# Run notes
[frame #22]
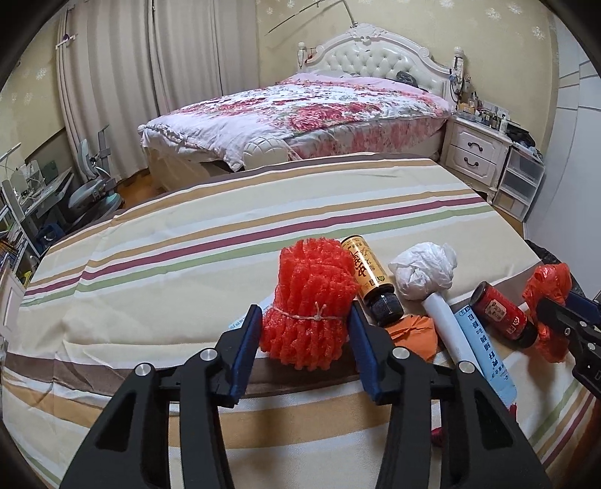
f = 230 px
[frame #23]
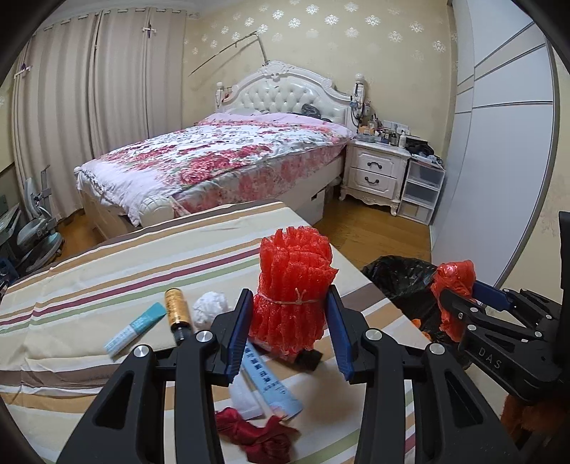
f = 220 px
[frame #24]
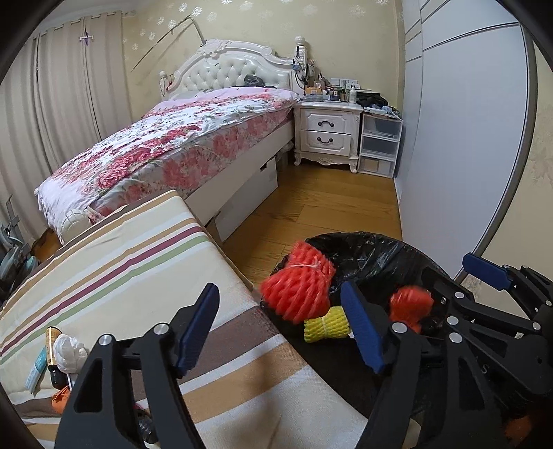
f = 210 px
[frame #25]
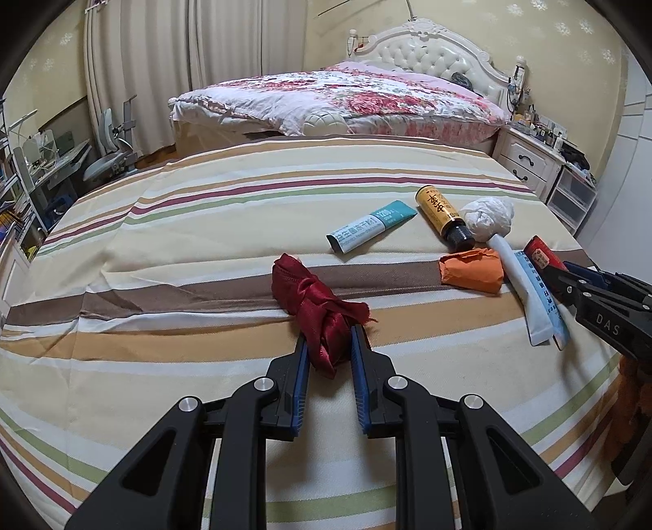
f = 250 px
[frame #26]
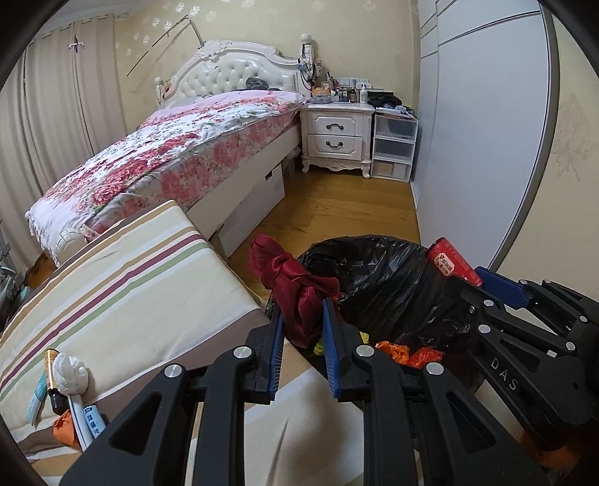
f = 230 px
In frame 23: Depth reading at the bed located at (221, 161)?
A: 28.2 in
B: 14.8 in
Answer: A
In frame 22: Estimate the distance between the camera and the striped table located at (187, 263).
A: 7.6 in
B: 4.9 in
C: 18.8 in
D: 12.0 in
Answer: A
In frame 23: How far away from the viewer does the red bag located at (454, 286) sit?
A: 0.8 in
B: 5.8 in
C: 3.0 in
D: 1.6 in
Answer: B
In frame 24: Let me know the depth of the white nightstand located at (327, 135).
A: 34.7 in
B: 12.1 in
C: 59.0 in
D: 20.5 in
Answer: C
